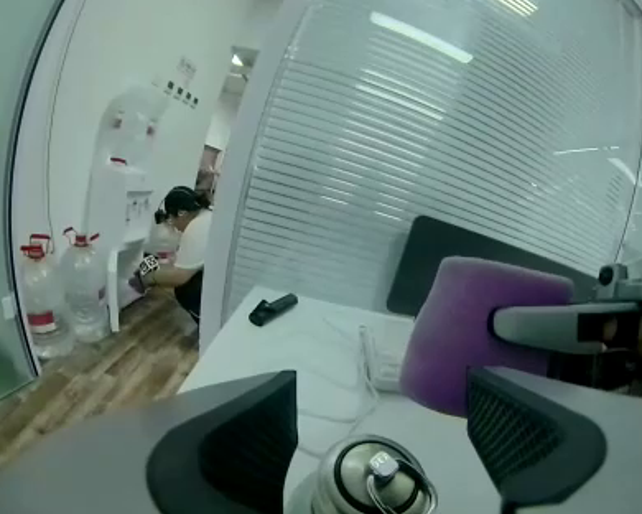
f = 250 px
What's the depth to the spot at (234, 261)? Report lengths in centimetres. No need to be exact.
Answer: 60 centimetres
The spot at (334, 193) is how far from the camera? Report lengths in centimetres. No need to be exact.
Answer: 56 centimetres
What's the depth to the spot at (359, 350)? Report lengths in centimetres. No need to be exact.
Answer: 42 centimetres
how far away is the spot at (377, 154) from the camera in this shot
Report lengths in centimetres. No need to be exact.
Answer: 53 centimetres
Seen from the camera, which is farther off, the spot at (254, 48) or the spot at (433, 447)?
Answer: The spot at (254, 48)
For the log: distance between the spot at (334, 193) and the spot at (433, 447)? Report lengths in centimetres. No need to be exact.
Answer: 50 centimetres
